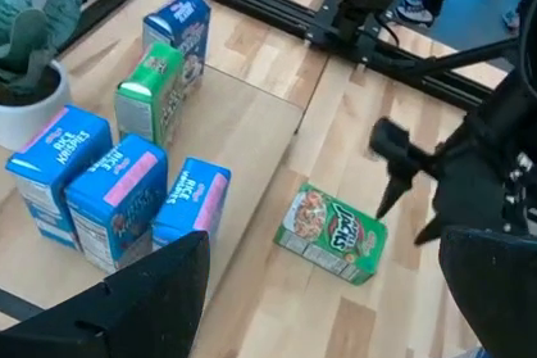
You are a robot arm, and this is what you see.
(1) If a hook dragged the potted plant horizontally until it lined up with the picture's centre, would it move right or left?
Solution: right
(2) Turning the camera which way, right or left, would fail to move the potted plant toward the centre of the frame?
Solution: right
